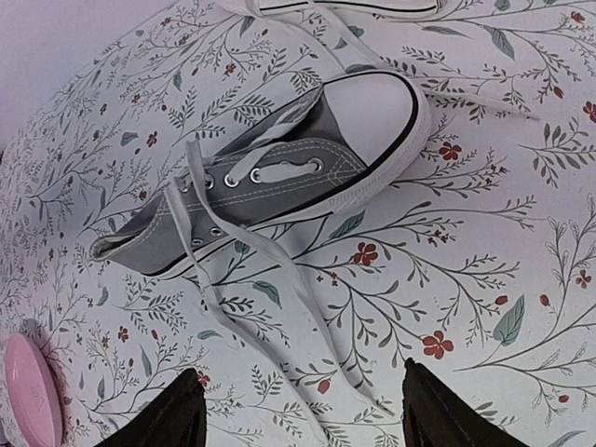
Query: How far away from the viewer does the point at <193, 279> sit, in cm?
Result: That's 24.7 centimeters.
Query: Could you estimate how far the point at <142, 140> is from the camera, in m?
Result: Somewhere near 0.306 meters.
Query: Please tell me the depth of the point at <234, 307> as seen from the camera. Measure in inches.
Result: Looks like 9.0 inches.
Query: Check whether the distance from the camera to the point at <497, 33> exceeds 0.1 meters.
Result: Yep
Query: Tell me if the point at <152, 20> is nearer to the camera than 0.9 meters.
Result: Yep
